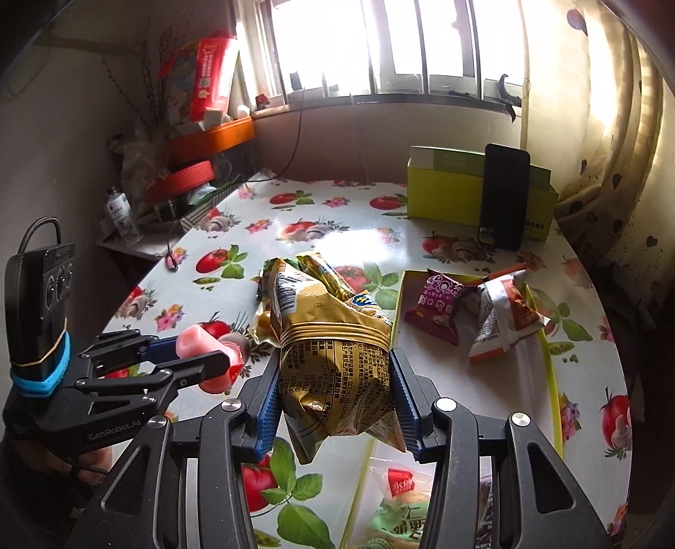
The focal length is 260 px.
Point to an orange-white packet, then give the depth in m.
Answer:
(502, 321), 0.194 m

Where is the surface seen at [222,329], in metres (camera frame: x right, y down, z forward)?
(-0.142, 0.052, 0.296)

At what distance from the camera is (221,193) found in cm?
59.5

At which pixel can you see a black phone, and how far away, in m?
(504, 199), 0.319 m

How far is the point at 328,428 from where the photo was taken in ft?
0.283

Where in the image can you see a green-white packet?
(397,524)

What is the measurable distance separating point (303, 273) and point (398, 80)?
67.5 cm

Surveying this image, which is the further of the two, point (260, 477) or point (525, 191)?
point (525, 191)

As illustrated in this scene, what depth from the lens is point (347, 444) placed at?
0.607 ft

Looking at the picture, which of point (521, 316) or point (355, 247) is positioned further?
point (355, 247)

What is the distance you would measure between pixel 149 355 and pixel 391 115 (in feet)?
2.302

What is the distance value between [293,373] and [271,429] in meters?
0.023

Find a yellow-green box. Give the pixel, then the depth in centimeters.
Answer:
(447,199), 39.0 centimeters

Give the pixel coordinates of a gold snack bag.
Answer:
[333,359]

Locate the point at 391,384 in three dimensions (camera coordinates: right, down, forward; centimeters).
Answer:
(2.2, 4.0, 9.9)

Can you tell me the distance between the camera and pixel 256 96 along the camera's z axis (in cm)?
68.2

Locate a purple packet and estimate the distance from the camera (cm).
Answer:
[435, 308], 23.8 cm

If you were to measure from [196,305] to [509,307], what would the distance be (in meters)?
0.382

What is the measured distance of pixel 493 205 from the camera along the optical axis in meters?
0.332

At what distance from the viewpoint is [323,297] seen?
0.111m

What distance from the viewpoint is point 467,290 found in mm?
235

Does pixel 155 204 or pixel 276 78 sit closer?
pixel 155 204

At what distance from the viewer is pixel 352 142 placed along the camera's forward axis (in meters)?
0.650
